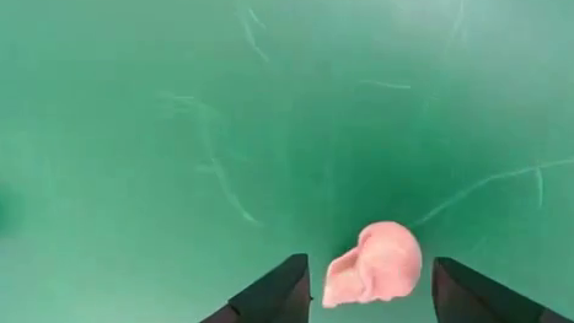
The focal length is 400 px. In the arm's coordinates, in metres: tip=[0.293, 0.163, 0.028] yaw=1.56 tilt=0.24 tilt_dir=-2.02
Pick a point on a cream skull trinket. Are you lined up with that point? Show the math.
Cream skull trinket: at (371, 267)
Spot straight below the gripper: (377, 265)
Gap right in the image ≈ -0.002 m
Gap up in the image ≈ -0.001 m
Image right, in the arm's axes = (cos(yaw), sin(yaw)) = (cos(1.56), sin(1.56)) = (0.011, 1.000)
Image up, in the arm's axes = (-sin(yaw), cos(yaw)) = (-1.000, 0.011)
Move = gap right × image right + gap up × image up = -0.002 × (0.011, 1.000) + (-0.001) × (-1.000, 0.011) = (0.001, -0.002) m
New position = tip + move = (0.293, 0.163) + (0.001, -0.002) = (0.294, 0.161) m
Distance to move = √(0.001² + (-0.002)²) = 0.002 m
Lined up (within 0.02 m)? 0.002 < 0.02, so yes
